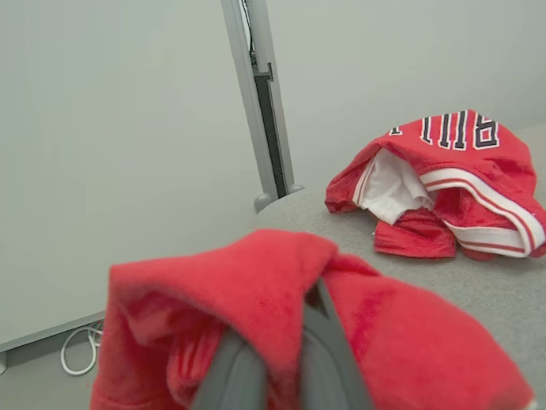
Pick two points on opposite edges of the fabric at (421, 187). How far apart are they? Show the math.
Actual span ≈ 20.2 cm
Edges: (326, 193), (536, 181)
Span in the image = √((536 − 326)² + (193 − 181)²) = 210 px
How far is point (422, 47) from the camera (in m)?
0.776
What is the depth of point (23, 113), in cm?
63.6
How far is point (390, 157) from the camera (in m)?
0.368
